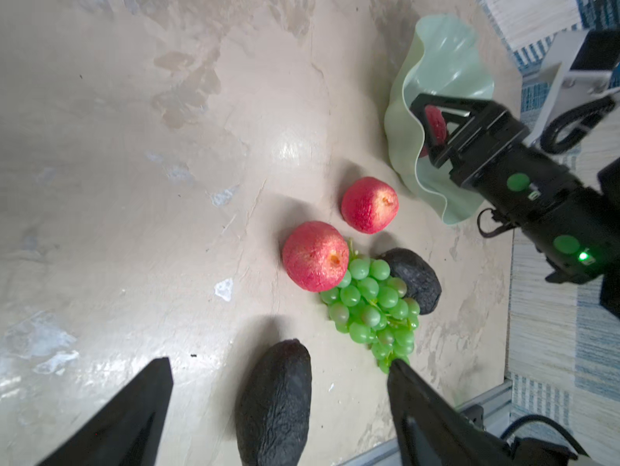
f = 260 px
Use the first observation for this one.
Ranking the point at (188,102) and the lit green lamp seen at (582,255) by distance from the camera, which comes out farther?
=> The lit green lamp seen at (582,255)
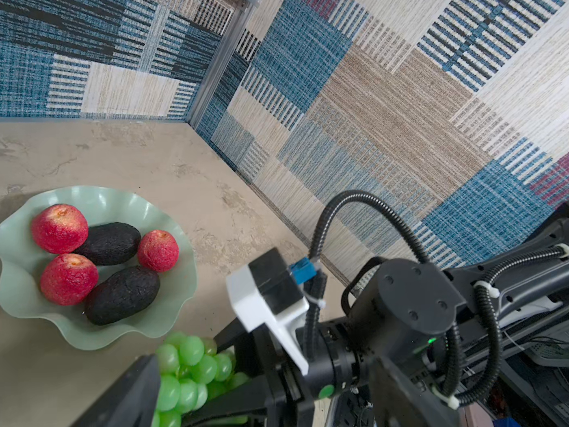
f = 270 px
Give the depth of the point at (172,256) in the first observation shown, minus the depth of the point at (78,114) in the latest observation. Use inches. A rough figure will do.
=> -15 inches
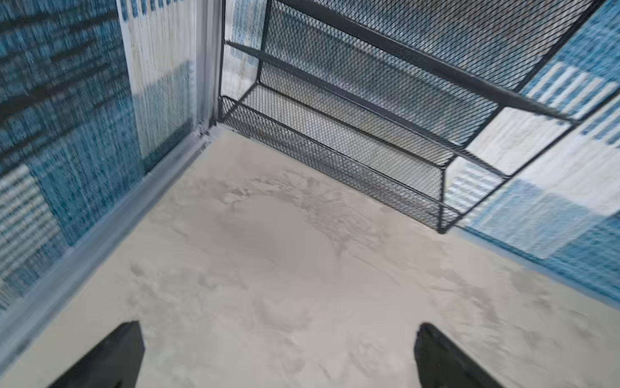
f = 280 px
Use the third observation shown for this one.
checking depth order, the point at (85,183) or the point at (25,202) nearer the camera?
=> The point at (25,202)
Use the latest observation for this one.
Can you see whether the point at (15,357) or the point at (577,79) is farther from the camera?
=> The point at (577,79)
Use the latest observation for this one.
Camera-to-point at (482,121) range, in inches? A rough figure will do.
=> Approximately 16 inches
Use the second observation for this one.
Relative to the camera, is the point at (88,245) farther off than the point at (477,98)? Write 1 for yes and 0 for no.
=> 0
